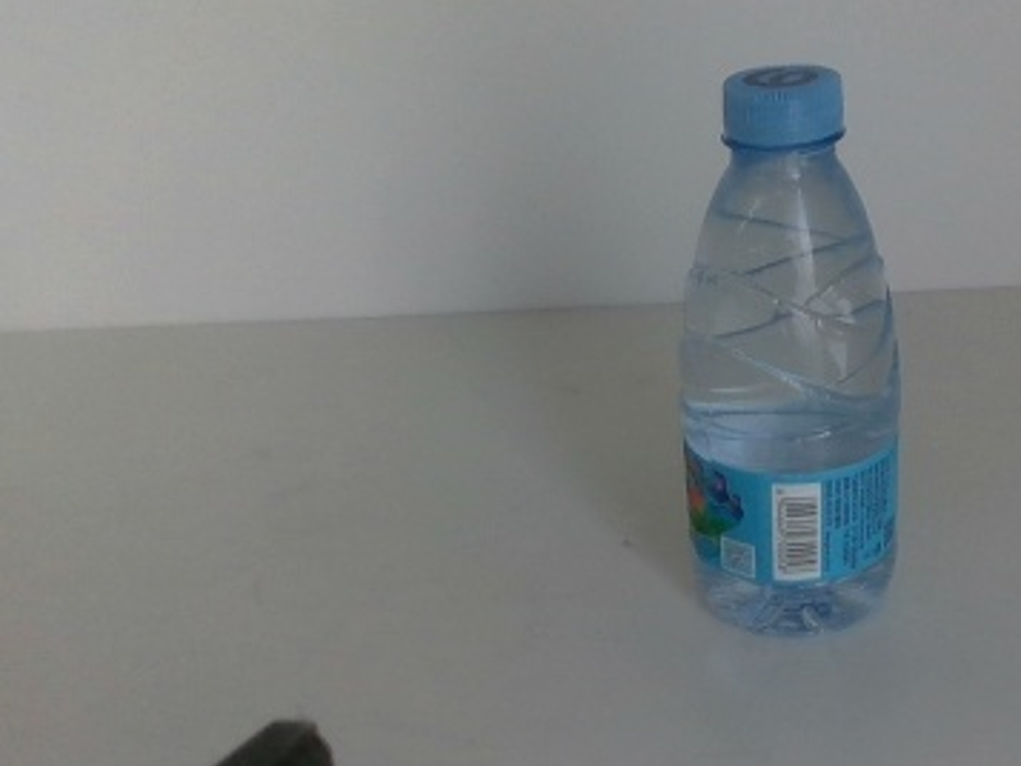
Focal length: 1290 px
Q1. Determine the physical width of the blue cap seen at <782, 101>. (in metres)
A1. 0.030m

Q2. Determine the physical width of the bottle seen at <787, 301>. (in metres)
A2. 0.061m

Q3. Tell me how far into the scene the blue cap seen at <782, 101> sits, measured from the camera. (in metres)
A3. 0.322m

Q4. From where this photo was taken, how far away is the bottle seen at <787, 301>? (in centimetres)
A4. 35.0cm

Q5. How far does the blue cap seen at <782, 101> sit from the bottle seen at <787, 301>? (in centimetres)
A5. 5.4cm

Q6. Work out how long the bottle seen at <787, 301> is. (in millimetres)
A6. 167mm

